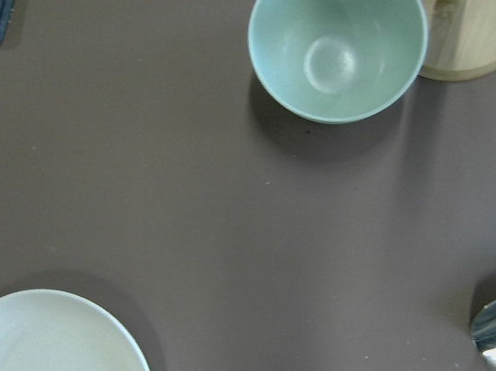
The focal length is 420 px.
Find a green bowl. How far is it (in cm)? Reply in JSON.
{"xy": [335, 59], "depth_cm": 37.1}
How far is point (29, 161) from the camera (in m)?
0.400
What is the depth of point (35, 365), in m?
0.376
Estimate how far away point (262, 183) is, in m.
0.378
